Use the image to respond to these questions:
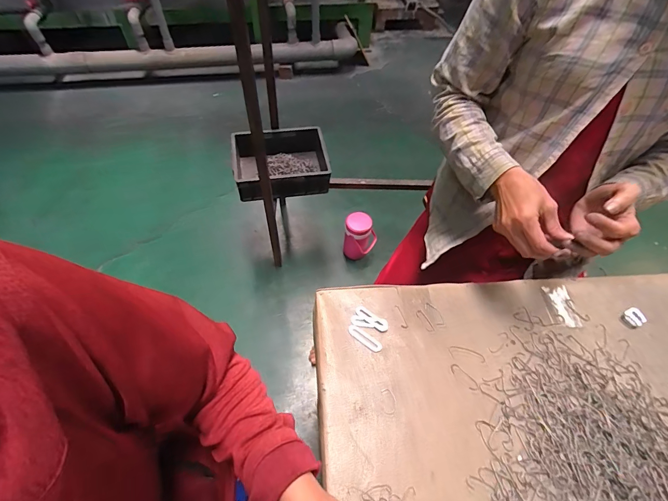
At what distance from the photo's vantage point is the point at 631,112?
18.45 inches

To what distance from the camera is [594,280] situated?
0.59 m

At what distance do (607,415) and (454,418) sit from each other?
8.16 inches

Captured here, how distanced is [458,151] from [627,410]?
43.6cm

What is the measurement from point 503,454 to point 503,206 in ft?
1.06

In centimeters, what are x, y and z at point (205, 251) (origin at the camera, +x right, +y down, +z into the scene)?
(-64.3, 0.8, 166.3)

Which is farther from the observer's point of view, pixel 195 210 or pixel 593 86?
pixel 195 210

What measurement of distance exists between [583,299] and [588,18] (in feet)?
1.31

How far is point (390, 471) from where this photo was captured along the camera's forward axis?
40.8 cm

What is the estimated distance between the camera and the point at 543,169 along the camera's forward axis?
0.52 meters

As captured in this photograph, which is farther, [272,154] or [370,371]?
[272,154]

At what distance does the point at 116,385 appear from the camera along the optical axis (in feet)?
0.65

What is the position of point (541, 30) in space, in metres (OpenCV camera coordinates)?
(0.276, -0.293, 0.471)

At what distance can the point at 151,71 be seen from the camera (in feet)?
7.76

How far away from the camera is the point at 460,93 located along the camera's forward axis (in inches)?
22.44

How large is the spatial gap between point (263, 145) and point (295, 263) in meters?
0.54

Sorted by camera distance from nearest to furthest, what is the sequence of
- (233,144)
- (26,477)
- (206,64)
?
(26,477) → (233,144) → (206,64)

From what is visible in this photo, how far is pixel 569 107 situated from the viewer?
483 mm

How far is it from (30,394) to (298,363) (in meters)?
1.21

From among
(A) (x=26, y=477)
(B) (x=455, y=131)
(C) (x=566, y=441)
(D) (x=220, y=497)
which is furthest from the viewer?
(B) (x=455, y=131)

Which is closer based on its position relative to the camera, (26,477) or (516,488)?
(26,477)

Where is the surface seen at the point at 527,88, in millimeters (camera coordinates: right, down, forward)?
(281, -236, 511)

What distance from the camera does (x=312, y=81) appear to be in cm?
255.4
